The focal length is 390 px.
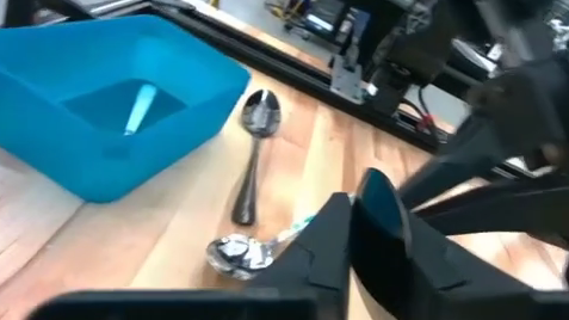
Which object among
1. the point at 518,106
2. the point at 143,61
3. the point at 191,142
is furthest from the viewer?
the point at 143,61

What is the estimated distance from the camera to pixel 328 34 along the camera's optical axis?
3379 millimetres

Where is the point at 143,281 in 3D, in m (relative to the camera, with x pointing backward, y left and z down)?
(-0.247, 0.084, 0.073)

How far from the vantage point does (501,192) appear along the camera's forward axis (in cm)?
14.4

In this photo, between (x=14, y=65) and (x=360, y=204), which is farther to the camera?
(x=14, y=65)

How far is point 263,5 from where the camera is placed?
371.8cm

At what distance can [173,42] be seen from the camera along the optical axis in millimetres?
399

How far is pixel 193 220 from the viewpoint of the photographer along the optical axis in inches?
11.80

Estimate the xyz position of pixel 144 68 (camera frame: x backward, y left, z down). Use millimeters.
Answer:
(-408, 141, -94)

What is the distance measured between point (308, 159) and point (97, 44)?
229 mm

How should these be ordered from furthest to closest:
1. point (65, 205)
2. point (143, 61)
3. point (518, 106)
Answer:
point (143, 61) → point (65, 205) → point (518, 106)

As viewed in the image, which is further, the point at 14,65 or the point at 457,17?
the point at 14,65

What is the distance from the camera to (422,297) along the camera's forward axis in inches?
2.45

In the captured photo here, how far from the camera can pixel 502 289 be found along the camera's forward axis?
0.055 m

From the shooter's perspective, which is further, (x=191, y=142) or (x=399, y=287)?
(x=191, y=142)

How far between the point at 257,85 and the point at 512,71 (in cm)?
41.5

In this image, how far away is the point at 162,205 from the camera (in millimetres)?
298

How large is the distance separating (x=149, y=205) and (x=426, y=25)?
1.271ft

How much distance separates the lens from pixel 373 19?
2.714ft

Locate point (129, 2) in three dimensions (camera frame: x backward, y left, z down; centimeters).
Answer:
(-51.7, 20.1, -20.5)

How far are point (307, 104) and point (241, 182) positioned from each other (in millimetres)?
222

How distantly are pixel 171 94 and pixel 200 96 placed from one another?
0.034m

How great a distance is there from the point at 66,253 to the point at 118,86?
19.8cm
